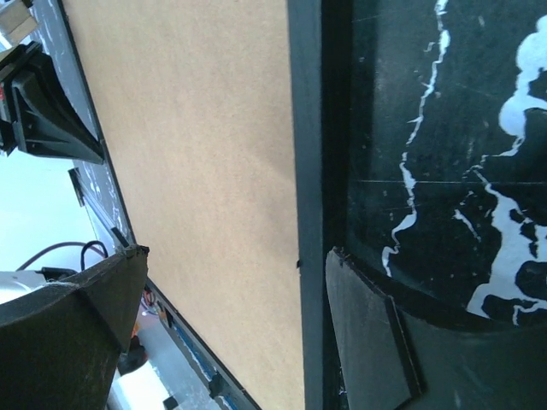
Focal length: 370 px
Question: Does the spot at pixel [531, 75] or the spot at pixel [251, 96] sit farther from the camera? Format: JSON
Answer: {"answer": "spot at pixel [251, 96]"}

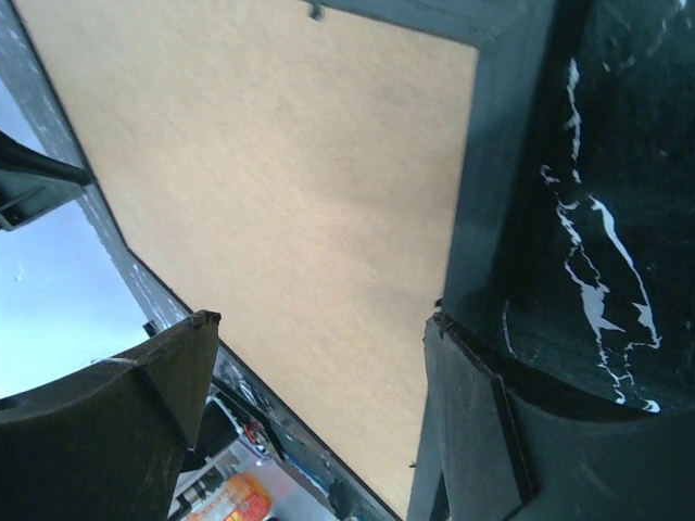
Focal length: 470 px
Question: Does the spot at pixel [581, 416] or the spot at pixel [237, 221] sit farther from the camera? Format: JSON
Answer: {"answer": "spot at pixel [237, 221]"}

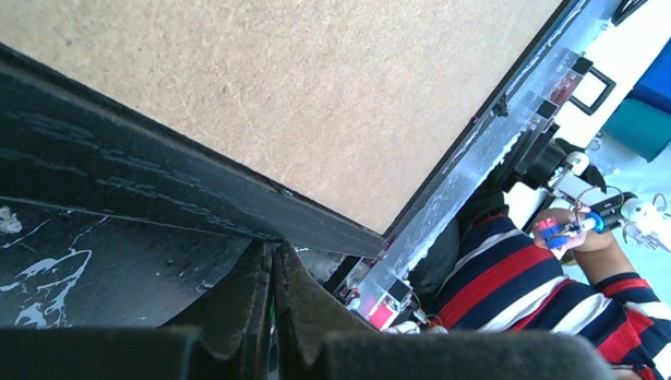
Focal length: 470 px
Question: Does the spot at pixel [498, 216] or the spot at pixel [668, 15] sit farther from the camera? Format: JSON
Answer: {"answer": "spot at pixel [668, 15]"}

